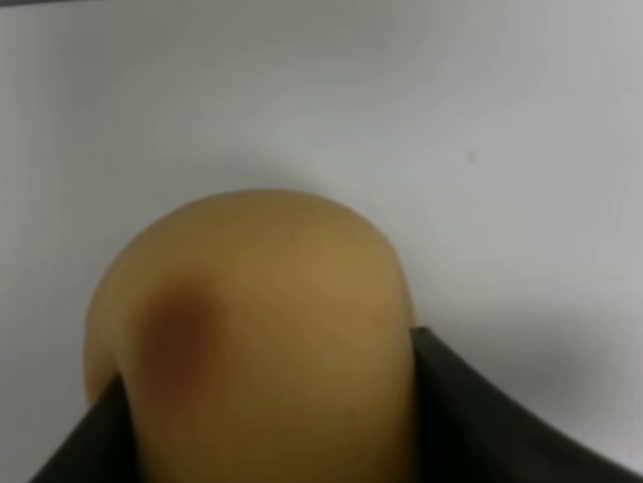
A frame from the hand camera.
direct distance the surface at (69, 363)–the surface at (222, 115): 5.5 cm
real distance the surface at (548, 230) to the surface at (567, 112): 2.4 cm
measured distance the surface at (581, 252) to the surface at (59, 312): 9.7 cm
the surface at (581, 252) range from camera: 12.4 cm
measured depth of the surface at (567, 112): 13.1 cm
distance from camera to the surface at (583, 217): 12.6 cm
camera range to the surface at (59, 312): 13.1 cm
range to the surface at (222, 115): 13.7 cm
